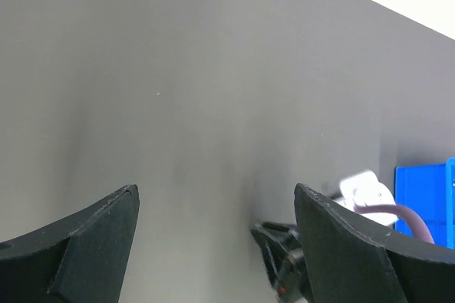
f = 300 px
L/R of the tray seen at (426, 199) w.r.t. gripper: right
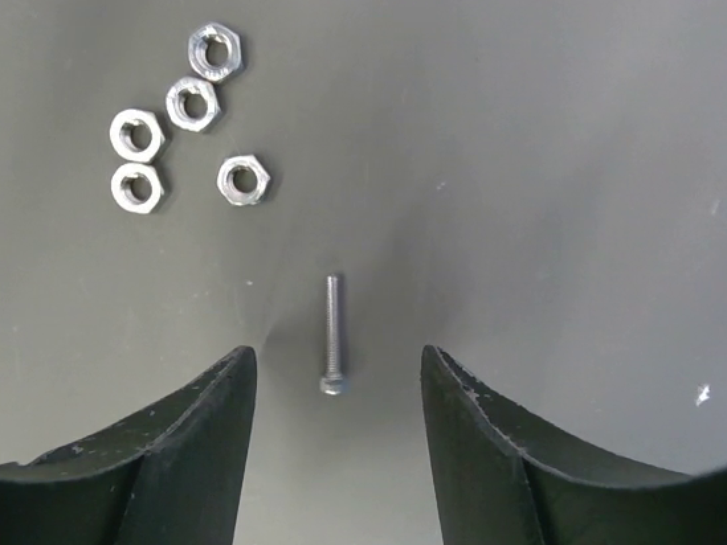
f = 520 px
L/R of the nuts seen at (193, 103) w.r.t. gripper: left
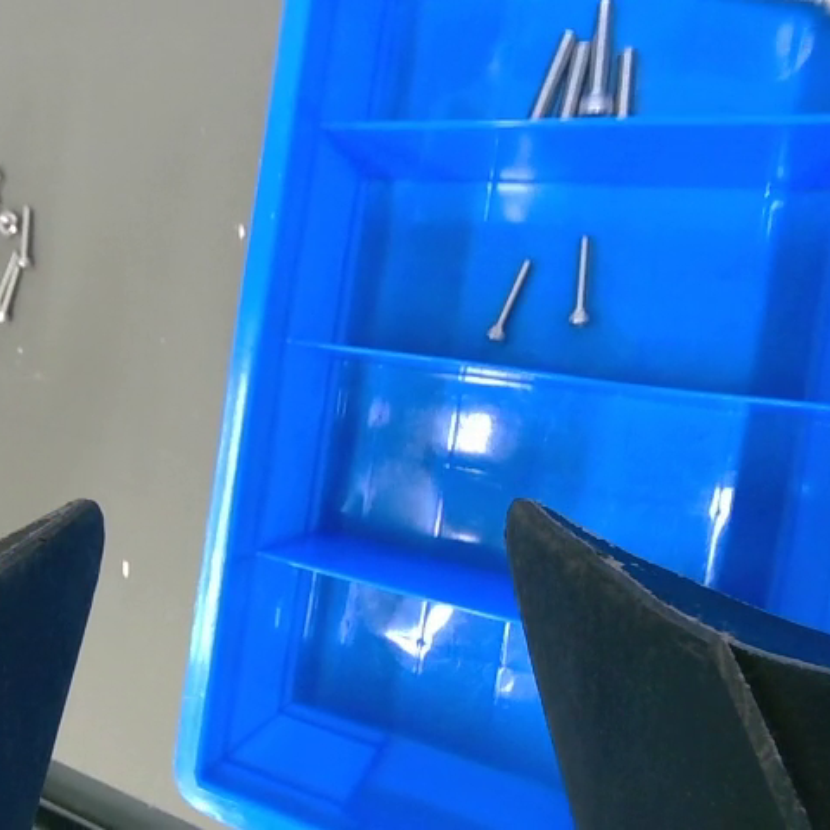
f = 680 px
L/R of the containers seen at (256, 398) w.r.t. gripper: left
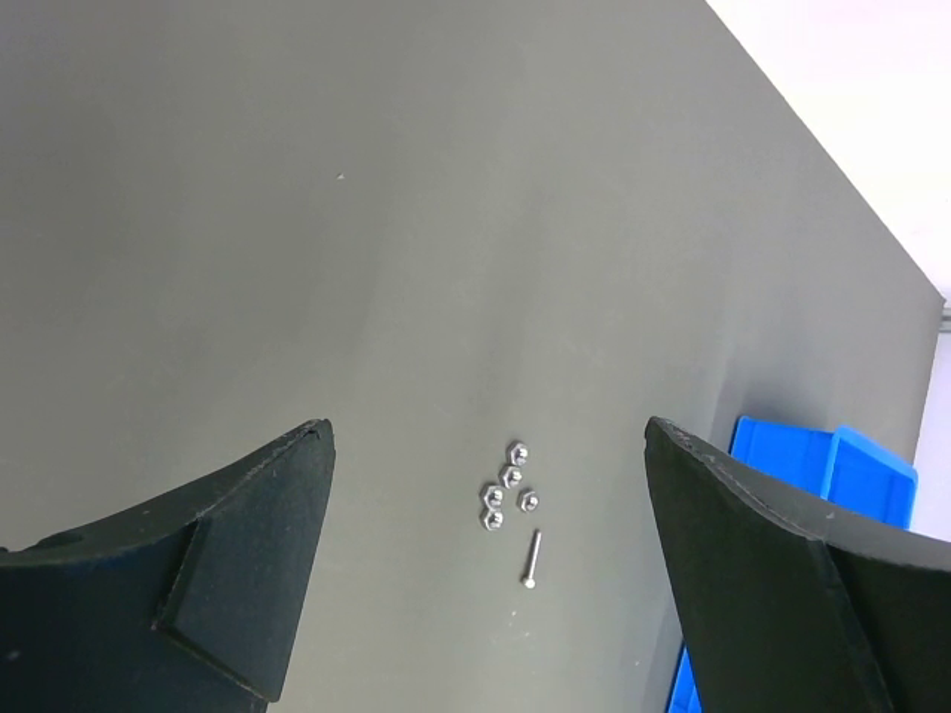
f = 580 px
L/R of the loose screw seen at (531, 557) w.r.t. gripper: right
